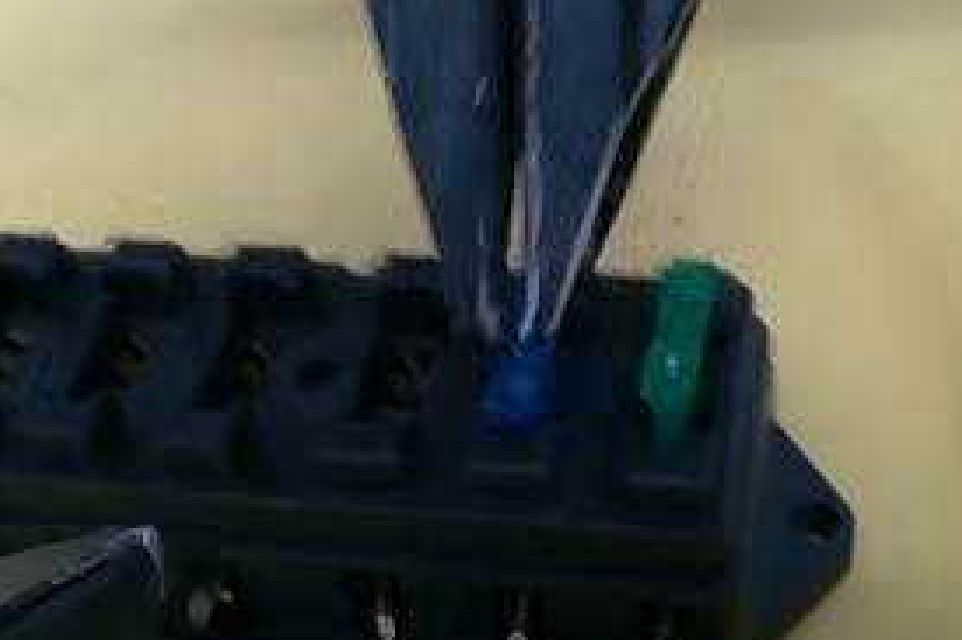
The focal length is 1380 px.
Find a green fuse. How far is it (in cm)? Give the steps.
Location: (680, 340)
Edge pixels: (661, 438), (690, 262)
Span in pixels = sqrt((690 - 661)^2 + (438 - 262)^2) = 178 px
Actual span ≈ 1.7 cm
Distance = focal length * actual span / span in pixels = 1380 * 1.7 / 178 = 13.2 cm
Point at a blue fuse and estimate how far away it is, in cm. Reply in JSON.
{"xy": [515, 389], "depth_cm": 13.2}
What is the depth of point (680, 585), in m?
0.129
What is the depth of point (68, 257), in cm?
15.4
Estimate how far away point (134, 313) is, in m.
0.152
